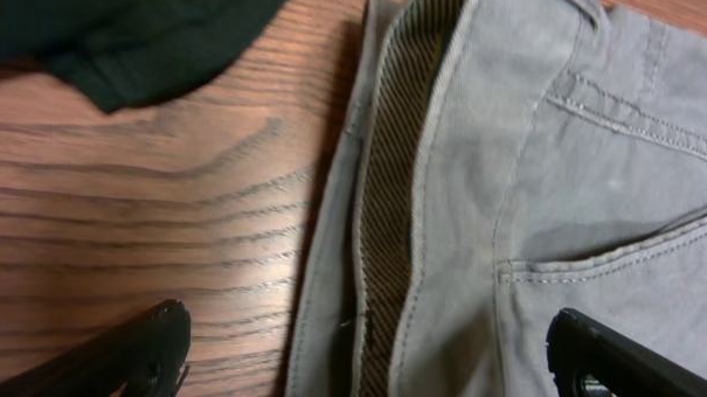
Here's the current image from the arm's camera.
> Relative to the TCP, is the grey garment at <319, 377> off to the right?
no
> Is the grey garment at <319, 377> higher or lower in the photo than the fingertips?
Lower.
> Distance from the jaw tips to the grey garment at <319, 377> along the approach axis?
Roughly 1.4 centimeters.
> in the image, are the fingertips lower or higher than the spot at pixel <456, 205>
Lower.
